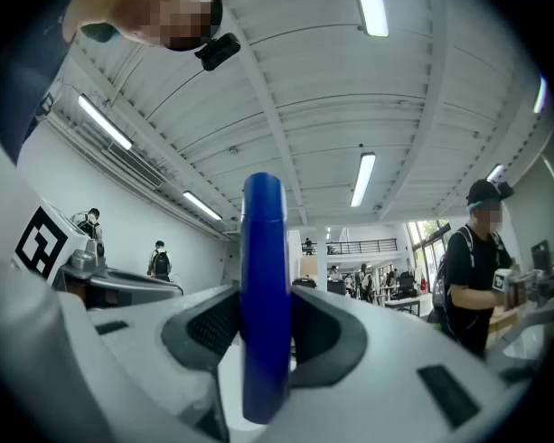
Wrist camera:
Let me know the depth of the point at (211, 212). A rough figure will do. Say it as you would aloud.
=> two hundred eighty-six centimetres
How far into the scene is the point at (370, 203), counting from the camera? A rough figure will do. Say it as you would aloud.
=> two hundred seventy-three centimetres
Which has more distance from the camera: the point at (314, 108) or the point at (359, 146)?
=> the point at (359, 146)
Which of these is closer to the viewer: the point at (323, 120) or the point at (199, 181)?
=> the point at (323, 120)
